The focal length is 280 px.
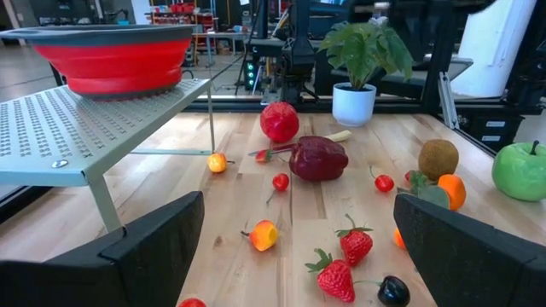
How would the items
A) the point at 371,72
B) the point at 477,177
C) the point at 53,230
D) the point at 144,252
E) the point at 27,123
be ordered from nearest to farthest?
1. the point at 144,252
2. the point at 27,123
3. the point at 53,230
4. the point at 477,177
5. the point at 371,72

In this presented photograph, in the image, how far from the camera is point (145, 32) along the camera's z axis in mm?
315

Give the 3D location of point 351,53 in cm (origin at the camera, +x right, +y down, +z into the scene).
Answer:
(16.1, -21.6, 58.1)

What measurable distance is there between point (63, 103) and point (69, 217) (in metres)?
0.147

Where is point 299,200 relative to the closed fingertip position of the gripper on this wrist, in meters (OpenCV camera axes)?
(0.024, 0.044, 0.276)

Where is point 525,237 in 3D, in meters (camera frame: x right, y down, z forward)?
(0.292, 0.095, 0.319)

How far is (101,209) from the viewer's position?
20.4 cm

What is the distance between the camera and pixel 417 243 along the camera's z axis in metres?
0.092

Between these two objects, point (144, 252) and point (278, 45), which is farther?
point (278, 45)

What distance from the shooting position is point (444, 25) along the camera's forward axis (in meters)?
0.665

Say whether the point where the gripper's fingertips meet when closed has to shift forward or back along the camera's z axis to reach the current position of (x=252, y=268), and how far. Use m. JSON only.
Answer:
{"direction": "forward", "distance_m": 0.173}

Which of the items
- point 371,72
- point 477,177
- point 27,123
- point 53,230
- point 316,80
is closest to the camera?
point 27,123

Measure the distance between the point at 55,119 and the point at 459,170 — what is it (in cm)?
57.1

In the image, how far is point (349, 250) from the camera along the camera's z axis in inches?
10.94

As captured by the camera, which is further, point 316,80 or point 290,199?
point 316,80

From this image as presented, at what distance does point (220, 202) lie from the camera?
0.384 m

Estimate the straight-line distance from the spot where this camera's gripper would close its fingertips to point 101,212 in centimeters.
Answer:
17.1

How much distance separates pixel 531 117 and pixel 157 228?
43.29 inches

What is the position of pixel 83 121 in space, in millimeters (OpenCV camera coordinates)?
(-192, -34, 273)

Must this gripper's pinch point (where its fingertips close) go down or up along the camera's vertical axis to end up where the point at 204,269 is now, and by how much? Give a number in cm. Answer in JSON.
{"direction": "down", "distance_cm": 9.7}

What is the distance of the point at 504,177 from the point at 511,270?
429mm

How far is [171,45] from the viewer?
351mm

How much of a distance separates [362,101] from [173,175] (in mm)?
435

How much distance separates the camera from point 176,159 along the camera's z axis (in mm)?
495

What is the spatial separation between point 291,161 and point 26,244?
350mm

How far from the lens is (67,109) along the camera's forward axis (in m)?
0.310

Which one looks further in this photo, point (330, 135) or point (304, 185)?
point (330, 135)
